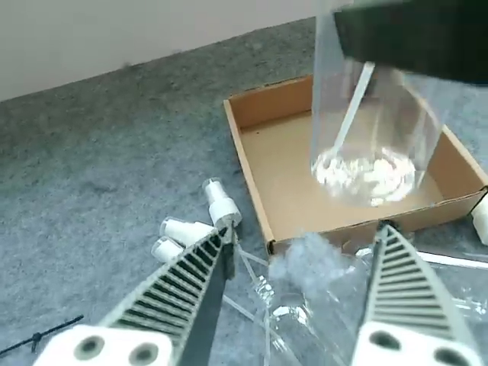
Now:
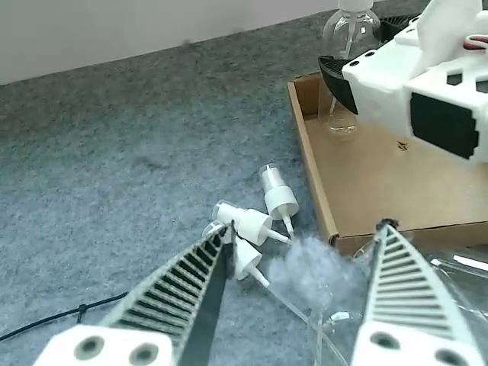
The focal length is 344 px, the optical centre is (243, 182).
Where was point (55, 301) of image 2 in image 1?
[8, 334]
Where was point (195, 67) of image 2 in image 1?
[137, 89]
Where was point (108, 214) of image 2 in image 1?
[57, 242]
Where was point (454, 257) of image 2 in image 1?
hidden
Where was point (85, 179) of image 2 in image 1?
[30, 209]
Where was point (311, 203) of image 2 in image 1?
[253, 212]
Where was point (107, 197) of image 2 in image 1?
[55, 225]
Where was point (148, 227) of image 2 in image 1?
[99, 251]
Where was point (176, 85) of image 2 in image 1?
[119, 108]
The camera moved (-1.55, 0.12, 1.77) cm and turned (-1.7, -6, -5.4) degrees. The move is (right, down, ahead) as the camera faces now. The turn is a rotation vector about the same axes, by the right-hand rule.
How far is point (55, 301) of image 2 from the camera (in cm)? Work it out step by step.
Same point in image 1: (8, 334)
Lens distortion: small
Corrected for the turn = (8, 334) rotated by (1.7, 6, 5.4) degrees = (48, 293)
Parallax in y = 293 − 301 = -8 px, too small to triangulate
Depth by eye ≈ 25.0 cm
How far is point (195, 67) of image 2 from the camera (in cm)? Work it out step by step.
Same point in image 1: (137, 89)
Lens distortion: small
Corrected for the turn = (137, 89) rotated by (1.7, 6, 5.4) degrees = (184, 73)
Parallax in x = 184 − 195 = -11 px
Pixels from centre = 184 − 243 = -59 px
Depth = (focal length × move right − pixels from centre × move ahead) / parallax = (344 × (-1.55) − (-59) × 1.77) / (-11) = (-533.2 − (-104.43)) / (-11) = -428.77 / (-11) = 39.0 cm
